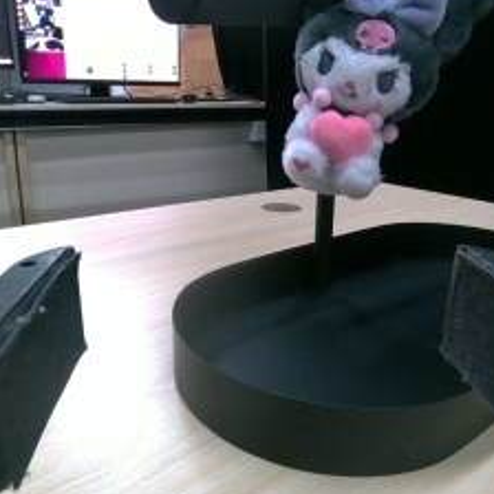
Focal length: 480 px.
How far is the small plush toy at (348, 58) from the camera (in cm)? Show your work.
True size ≈ 7.7 cm
Edge pixels: (301, 28), (420, 105)
Apparent size = √((420 - 301)² + (105 - 28)²) = 142 px
Distance from the camera = focal length · true size / apparent size = 480 · 7.7 / 142 = 26.0 cm
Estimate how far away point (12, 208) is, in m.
1.40
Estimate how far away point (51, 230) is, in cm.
49.0
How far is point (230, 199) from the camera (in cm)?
62.2
